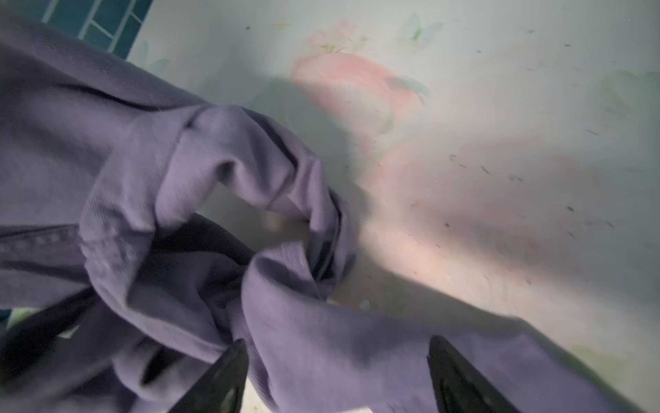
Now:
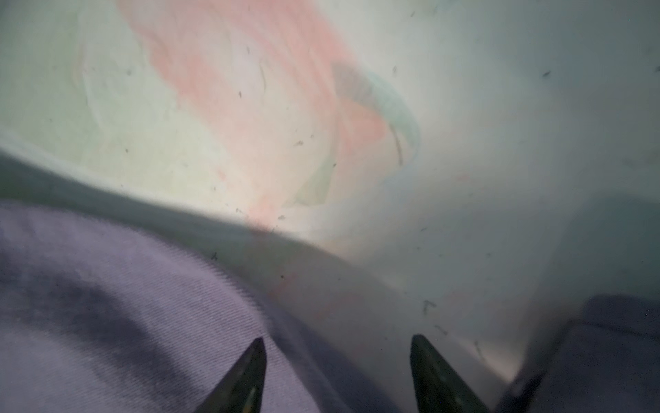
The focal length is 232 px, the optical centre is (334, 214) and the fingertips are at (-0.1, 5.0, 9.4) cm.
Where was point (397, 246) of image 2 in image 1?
[430, 136]
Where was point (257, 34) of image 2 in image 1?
[353, 79]
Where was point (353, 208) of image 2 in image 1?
[406, 128]
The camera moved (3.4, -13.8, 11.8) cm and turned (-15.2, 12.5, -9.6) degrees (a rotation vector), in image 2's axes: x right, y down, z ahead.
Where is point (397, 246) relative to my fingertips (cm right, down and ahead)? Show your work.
Match in image 1: (430, 136)
Lens distortion: small
Corrected for the turn = (430, 136) rotated by (15.2, -12.5, 9.6) degrees = (400, 83)
Parallax in y = 83 - 246 = -163 px
Pixels from centre = 83 - 214 = -131 px
Depth = (focal length × move down - pixels from centre × move ahead) / parallax = (232 × (-13.8) - (-131) × 11.8) / (-163) = (-3201.6 - (-1545.8)) / (-163) = -1655.8 / (-163) = 10.2 cm
Right of the camera = (x - centre x) × depth / focal length = (397 - 334) × 10.2 / 232 = 2.8 cm
Down from the camera = (y - centre y) × depth / focal length = (246 - 214) × 10.2 / 232 = 1.4 cm
From the fingertips = (right, down, depth) - fingertips = (2.8, 1.4, 10.2) - (-0.1, 5.0, 9.4) = (2.9, -3.6, 0.8) cm
Is that point where the fingertips would close? no
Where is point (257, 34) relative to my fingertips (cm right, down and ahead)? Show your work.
Match in image 1: (353, 79)
Lens distortion: small
Corrected for the turn = (353, 79) rotated by (15.2, -12.5, 9.6) degrees = (334, -18)
Parallax in x = 334 - 257 = 77 px
Pixels from centre = 334 - 334 = 0 px
Depth = (focal length × move right - pixels from centre × move ahead) / parallax = (232 × 3.4 - 0 × 11.8) / 77 = (788.8 - 0) / 77 = 788.8 / 77 = 10.2 cm
Right of the camera ≈ -3.4 cm
Down from the camera ≈ -7.5 cm
From the fingertips = (right, down, depth) - fingertips = (-3.4, -7.5, 10.2) - (-0.1, 5.0, 9.4) = (-3.3, -12.5, 0.8) cm
Is that point where the fingertips would close? no
